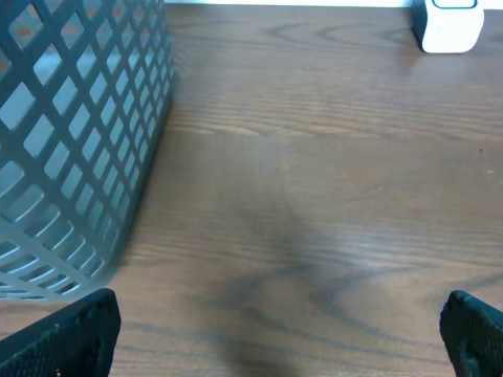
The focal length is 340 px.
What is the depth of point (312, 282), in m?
0.338
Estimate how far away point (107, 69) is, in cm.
26.6
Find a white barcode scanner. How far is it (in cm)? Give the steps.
Pixel: (446, 20)
Endpoints: (413, 26), (481, 26)
Apparent size = 481 - 413 = 68 px
Actual size ≈ 10.3 cm
Distance = focal length × actual size / apparent size = 340 × 10.3 / 68 = 51.5 cm
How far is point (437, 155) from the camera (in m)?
0.433
